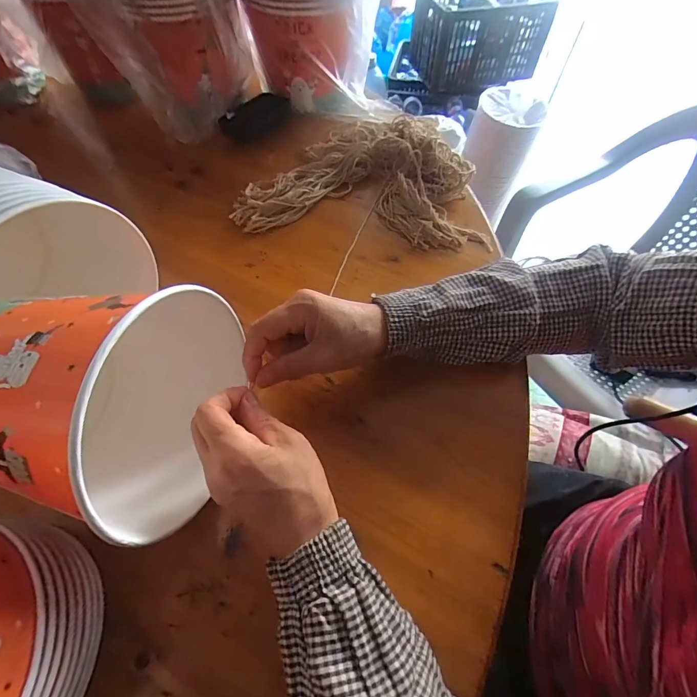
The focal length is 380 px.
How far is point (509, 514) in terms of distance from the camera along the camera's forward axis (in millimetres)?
296

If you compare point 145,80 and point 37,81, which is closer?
point 145,80

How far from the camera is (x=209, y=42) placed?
0.459m

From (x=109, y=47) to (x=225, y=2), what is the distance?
0.498 feet

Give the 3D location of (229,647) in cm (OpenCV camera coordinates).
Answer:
(-8.0, 20.0, 25.6)

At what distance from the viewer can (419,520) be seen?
29.5 centimetres

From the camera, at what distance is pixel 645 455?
57.7 centimetres

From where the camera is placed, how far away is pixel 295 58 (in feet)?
1.618

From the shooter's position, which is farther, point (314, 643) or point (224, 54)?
point (224, 54)

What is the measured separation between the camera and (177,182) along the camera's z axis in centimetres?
50.7

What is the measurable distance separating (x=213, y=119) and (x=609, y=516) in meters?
0.660

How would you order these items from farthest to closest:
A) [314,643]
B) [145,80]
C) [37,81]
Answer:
[37,81] > [145,80] > [314,643]

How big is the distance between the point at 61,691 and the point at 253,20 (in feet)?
2.166

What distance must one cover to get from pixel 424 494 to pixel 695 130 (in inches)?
35.34

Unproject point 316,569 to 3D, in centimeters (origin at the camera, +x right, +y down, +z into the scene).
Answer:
(-1.9, 12.7, 21.9)

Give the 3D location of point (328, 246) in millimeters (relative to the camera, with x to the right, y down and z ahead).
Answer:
(-24, -120, 439)

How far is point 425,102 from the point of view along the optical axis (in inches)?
57.23

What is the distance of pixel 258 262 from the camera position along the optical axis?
427mm

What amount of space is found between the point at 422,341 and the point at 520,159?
0.862 metres

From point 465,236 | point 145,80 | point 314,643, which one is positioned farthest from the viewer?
point 145,80

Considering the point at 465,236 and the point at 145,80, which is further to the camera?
the point at 145,80

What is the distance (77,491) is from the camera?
17.8cm

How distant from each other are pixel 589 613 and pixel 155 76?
2.439ft
